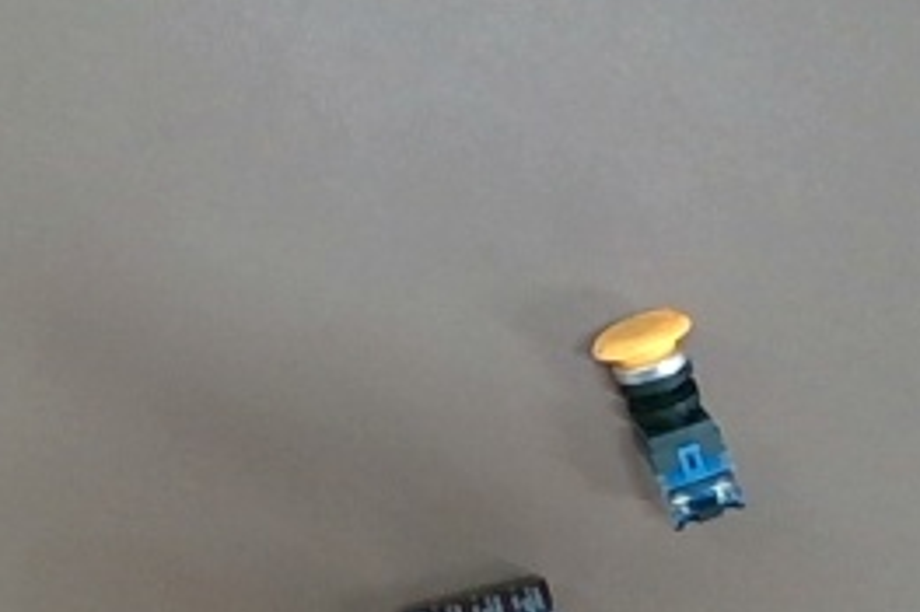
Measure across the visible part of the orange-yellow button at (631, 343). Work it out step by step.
Real size ≈ 3.7 cm
Opposite edges: (596, 355), (689, 324)
Size in pixels = √((689 - 596)² + (355 - 324)²) = 98 px
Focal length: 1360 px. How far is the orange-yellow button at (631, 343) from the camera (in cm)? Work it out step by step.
Depth = focal length × real size / size in pixels = 1360 × 3.7 / 98 = 51.3 cm
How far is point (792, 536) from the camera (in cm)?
55.6
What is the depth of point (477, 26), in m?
0.536
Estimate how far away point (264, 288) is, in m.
0.554
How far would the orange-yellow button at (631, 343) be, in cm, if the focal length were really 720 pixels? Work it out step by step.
Depth = focal length × real size / size in pixels = 720 × 3.7 / 98 = 27.2 cm
